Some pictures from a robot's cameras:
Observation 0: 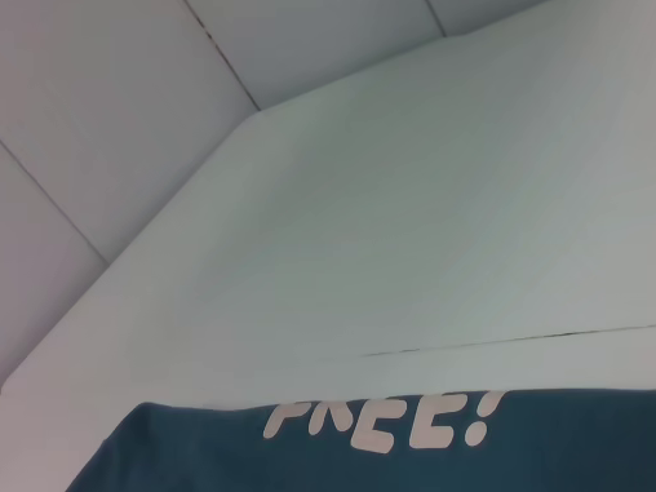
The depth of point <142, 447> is 61.1 centimeters.
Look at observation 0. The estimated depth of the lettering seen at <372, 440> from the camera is 46.3 centimeters.
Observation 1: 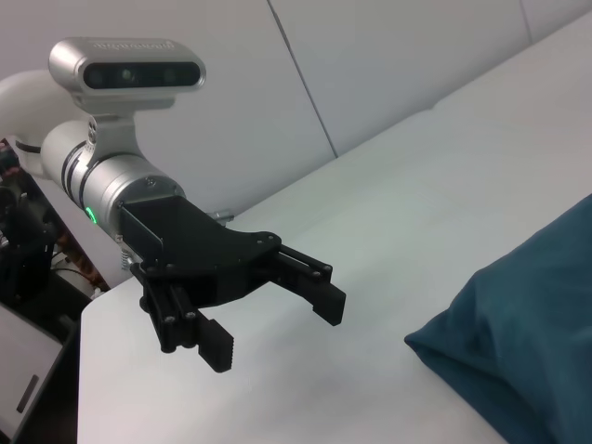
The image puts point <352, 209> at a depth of 68.2 centimeters.
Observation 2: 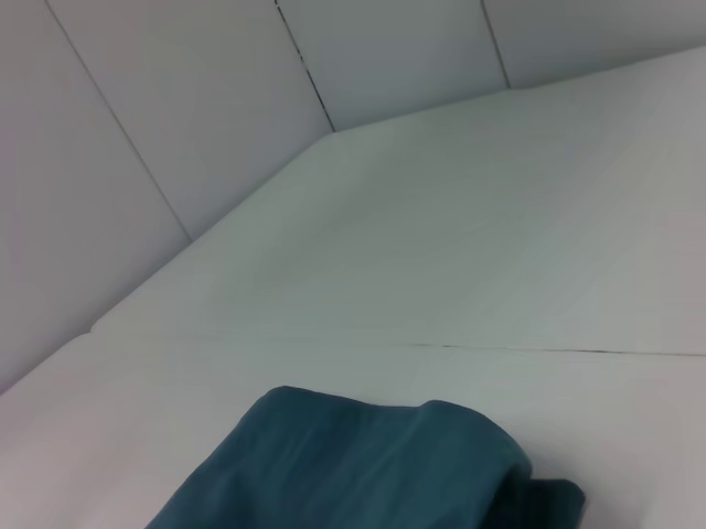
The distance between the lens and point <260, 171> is 116.4 centimeters.
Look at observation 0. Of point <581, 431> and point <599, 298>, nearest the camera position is point <581, 431>.
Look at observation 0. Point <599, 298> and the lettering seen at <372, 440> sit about 15.6 centimeters from each other.
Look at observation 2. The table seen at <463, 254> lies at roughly 62.2 centimeters from the camera.
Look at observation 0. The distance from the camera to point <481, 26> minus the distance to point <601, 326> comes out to 53.7 centimeters.
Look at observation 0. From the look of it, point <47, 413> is 78.2 centimeters from the camera.
